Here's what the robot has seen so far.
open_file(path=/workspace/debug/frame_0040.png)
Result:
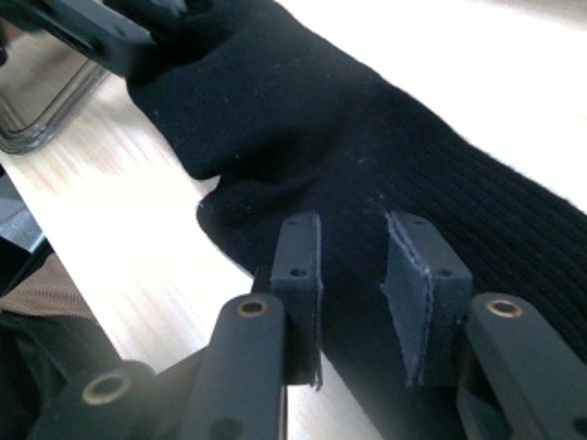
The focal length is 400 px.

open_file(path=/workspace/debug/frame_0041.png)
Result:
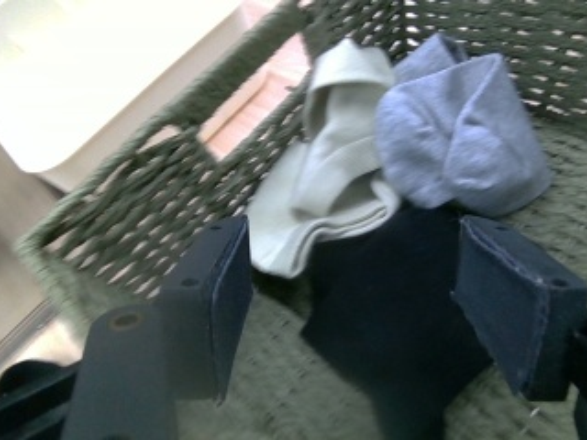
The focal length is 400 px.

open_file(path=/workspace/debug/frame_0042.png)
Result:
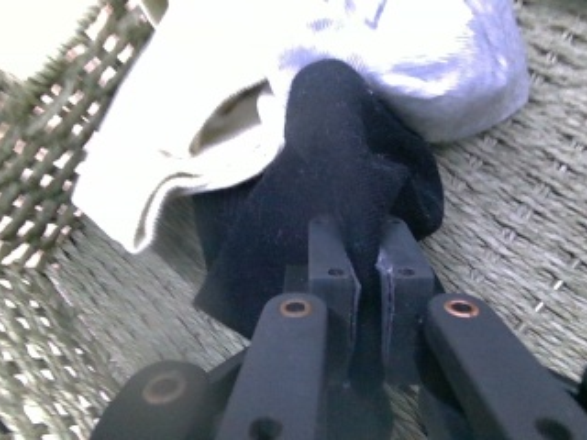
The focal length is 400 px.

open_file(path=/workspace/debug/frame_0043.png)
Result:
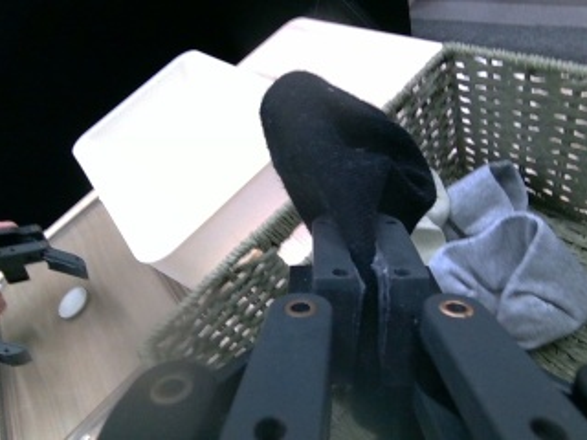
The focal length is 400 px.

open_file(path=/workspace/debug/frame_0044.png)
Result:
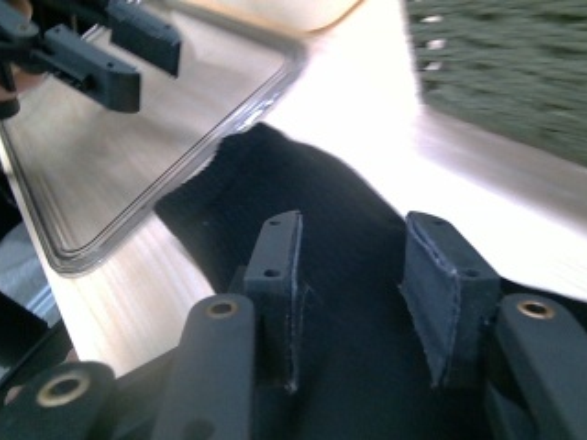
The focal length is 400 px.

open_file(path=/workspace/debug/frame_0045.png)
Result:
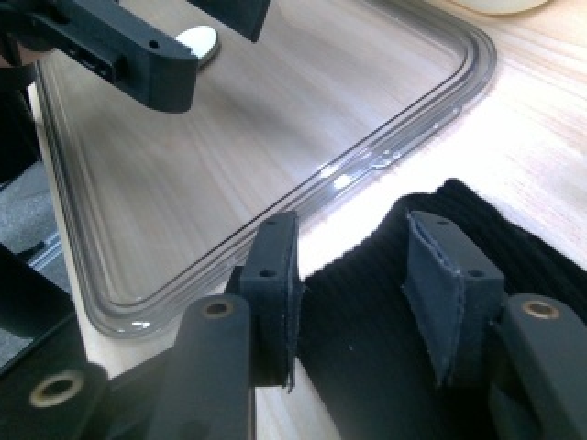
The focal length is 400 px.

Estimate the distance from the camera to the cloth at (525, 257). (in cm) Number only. 9.4
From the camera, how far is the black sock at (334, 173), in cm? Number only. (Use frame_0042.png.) 9.8
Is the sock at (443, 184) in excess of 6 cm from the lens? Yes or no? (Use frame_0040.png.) Yes.
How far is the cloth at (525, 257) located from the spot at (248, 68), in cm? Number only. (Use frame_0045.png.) 17.7
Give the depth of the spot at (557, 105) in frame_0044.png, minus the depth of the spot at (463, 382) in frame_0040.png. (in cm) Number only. 6.4
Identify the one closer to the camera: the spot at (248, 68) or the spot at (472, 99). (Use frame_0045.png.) spot at (472, 99)
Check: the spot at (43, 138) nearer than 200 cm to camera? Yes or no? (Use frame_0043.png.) Yes.
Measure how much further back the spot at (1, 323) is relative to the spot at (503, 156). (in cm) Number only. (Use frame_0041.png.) 12.3
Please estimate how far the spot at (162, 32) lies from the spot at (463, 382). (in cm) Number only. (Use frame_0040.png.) 17.6
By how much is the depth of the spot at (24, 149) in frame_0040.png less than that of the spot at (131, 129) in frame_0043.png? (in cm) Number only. 30.3
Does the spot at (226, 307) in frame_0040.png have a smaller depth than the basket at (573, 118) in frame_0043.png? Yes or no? Yes.
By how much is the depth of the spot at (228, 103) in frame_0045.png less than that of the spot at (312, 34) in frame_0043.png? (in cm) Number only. 37.1
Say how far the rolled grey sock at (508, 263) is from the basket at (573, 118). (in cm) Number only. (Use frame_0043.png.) 9.1
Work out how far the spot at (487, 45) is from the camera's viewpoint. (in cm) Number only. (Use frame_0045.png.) 16.4
